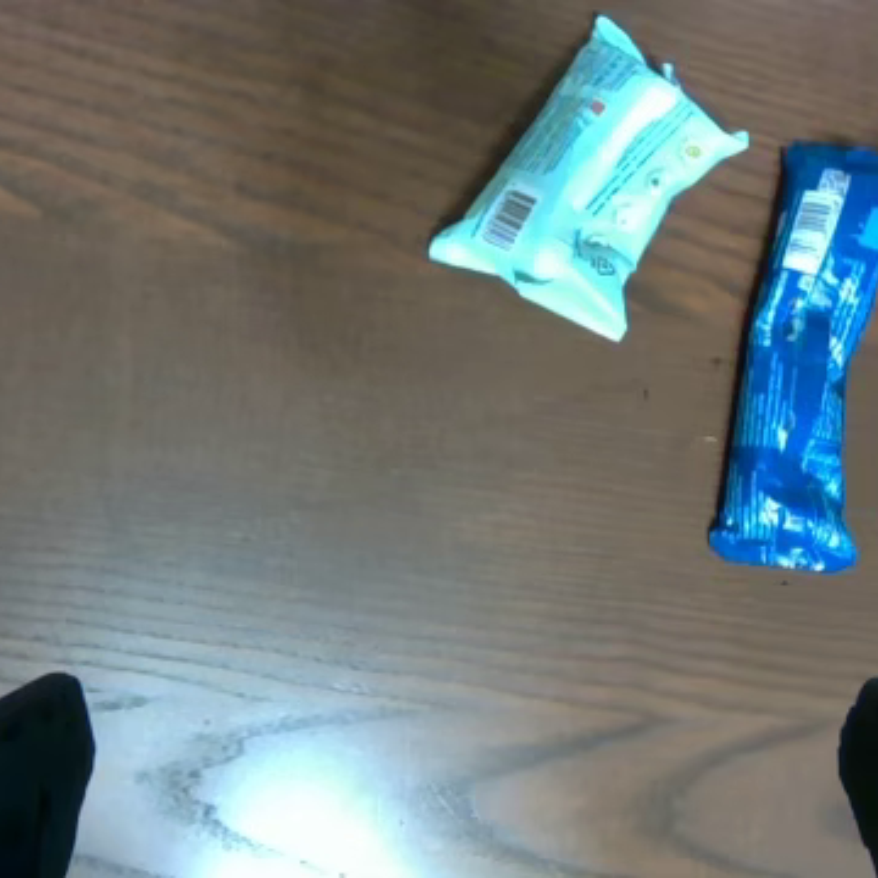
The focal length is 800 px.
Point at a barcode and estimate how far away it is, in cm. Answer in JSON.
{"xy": [508, 218], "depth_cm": 30.9}
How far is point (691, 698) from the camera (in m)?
0.357
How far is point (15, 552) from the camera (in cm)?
30.0
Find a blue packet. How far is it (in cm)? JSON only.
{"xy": [849, 193], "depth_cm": 34.1}
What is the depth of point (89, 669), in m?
0.305
